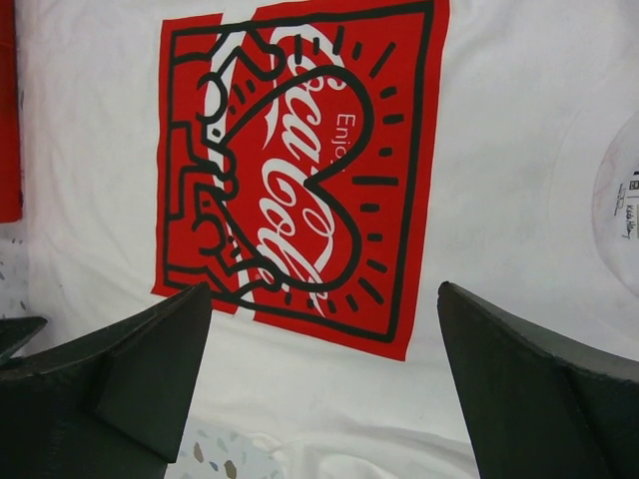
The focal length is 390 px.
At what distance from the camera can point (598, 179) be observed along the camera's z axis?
224mm

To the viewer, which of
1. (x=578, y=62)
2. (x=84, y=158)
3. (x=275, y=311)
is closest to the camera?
(x=578, y=62)

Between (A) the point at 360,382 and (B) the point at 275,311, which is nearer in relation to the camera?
(A) the point at 360,382

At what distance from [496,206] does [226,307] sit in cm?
23.8

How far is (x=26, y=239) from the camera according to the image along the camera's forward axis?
48.0cm

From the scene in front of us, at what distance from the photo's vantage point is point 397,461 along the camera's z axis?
0.966 ft

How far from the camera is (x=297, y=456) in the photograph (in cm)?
33.4

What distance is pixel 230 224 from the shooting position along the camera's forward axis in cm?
34.1

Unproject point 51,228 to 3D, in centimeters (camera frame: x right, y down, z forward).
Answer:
(-32.4, -2.1, 45.6)

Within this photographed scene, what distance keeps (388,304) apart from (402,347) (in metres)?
0.033

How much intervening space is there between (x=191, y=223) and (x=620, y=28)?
33.7cm

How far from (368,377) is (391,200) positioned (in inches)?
5.31

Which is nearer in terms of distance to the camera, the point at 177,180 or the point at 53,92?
the point at 177,180

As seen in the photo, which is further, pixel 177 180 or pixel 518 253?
pixel 177 180

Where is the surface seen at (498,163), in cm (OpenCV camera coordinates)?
(10.8, -5.2, 24.6)

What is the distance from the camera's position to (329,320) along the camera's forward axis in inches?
12.12

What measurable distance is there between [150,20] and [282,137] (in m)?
0.185

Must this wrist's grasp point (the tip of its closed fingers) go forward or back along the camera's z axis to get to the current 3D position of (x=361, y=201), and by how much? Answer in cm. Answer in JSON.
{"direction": "forward", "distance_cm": 13.8}

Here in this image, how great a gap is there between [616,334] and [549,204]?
85 mm

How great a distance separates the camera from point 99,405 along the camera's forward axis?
76mm

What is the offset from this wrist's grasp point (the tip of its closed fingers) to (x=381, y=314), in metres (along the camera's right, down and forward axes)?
(0.041, 0.033, 0.140)

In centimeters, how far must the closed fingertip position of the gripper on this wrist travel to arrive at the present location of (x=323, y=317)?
16.5

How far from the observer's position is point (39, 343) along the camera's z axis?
1.603 feet

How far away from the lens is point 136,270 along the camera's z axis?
39.8cm

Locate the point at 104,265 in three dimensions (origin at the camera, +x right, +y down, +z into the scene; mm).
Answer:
(-240, 22, 420)

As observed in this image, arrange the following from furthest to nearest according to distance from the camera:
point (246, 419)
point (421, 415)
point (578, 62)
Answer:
point (246, 419)
point (421, 415)
point (578, 62)

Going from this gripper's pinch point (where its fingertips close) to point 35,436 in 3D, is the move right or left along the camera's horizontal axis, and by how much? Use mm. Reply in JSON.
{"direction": "left", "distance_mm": 44}
